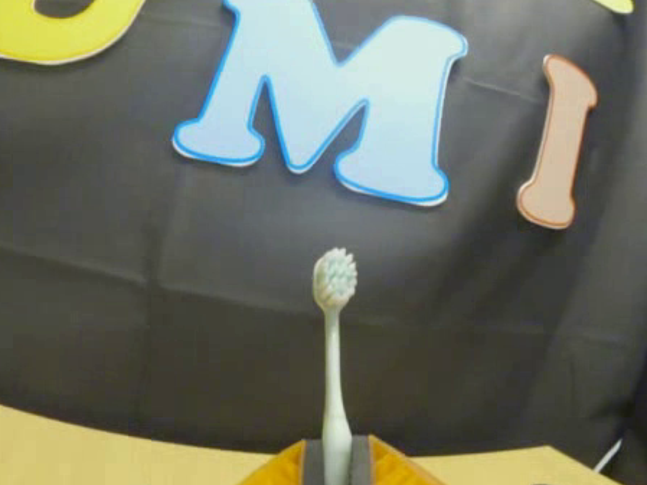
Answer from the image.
Can you tell how far the spot at pixel (x=58, y=144) is from the camera?
(a) 54.1 centimetres
(b) 109.8 centimetres
(c) 26.6 centimetres

a

How far is the spot at pixel (x=273, y=94) from me, looking through this camera?
(a) 62.8 centimetres
(b) 101.1 centimetres

a

Camera distance of the spot at pixel (x=379, y=160)?
(a) 39.0 centimetres
(b) 112.4 centimetres
(c) 66.2 centimetres

c

Estimate how far from the lens the spot at pixel (x=611, y=102) is.
(a) 176.8 centimetres
(b) 82.4 centimetres

b

Guess how far the spot at pixel (x=355, y=238) is from the lens.
(a) 65.2 centimetres
(b) 31.8 centimetres

a

